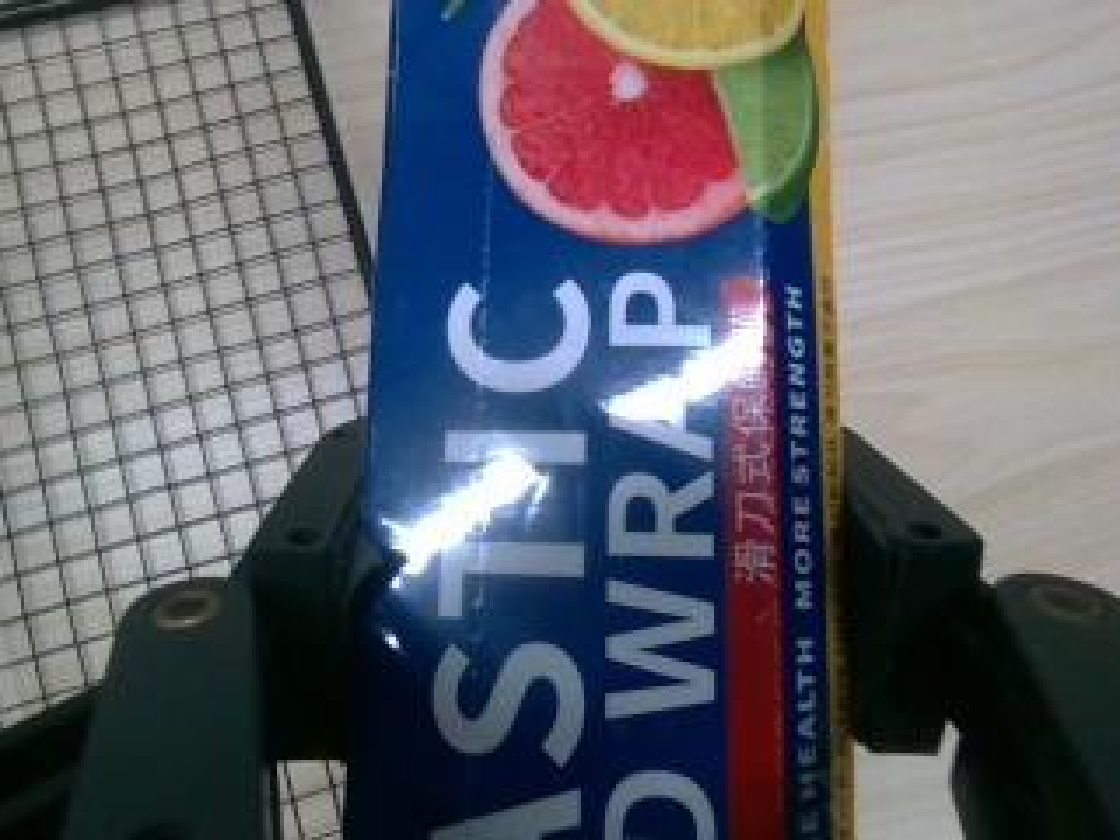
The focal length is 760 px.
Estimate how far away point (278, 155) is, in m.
0.259
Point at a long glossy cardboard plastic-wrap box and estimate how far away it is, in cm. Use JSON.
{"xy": [603, 670], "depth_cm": 7.0}
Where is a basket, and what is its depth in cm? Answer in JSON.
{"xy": [68, 271], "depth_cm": 25.1}
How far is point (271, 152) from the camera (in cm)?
25.9
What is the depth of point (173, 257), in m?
0.253
